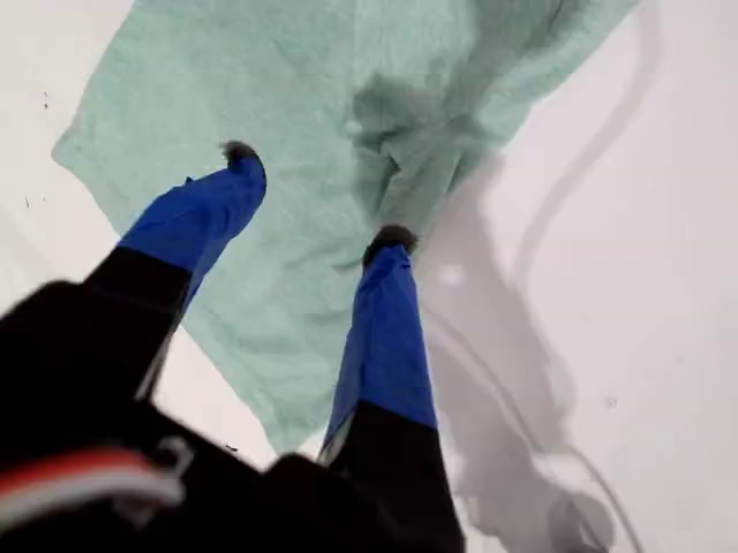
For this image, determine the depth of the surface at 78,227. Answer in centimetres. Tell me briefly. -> 42.4 centimeters.
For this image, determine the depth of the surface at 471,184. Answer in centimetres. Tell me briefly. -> 29.9 centimeters.
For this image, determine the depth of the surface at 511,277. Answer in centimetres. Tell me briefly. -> 30.5 centimeters.
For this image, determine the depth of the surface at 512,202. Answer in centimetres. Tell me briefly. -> 29.3 centimeters.
